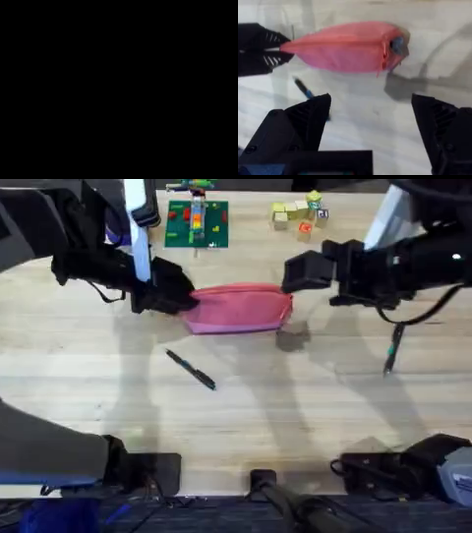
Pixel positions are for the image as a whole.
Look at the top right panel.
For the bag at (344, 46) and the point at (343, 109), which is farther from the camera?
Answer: The point at (343, 109) is further away.
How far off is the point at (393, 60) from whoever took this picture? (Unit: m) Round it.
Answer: 0.28 m, roughly.
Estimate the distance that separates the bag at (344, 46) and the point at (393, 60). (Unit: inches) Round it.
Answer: The distance is about 3 in.
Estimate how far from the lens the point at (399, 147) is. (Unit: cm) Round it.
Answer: Approximately 36 cm.
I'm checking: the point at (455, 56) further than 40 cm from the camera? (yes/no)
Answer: no
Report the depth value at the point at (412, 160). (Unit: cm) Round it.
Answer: About 35 cm.
